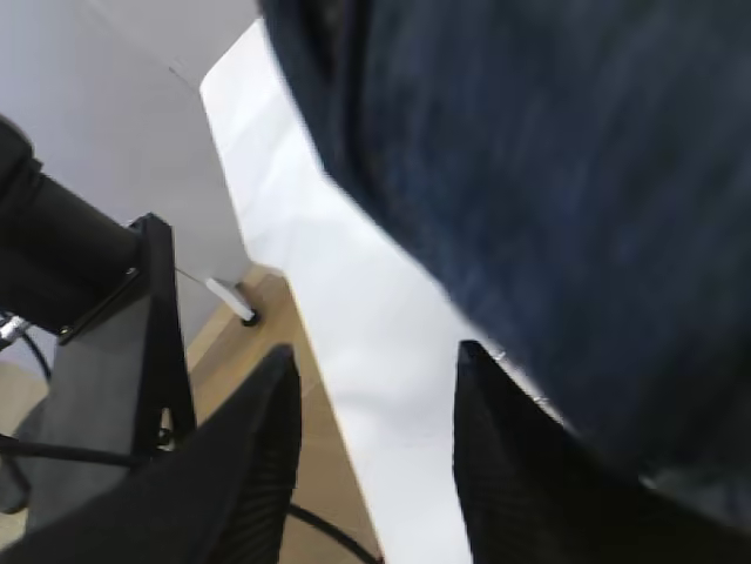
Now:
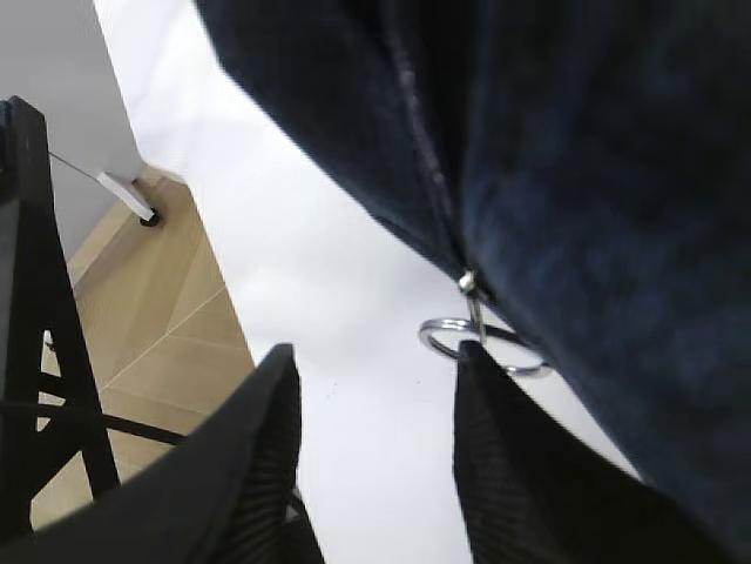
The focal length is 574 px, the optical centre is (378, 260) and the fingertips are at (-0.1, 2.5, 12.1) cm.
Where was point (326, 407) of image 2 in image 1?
[393, 459]
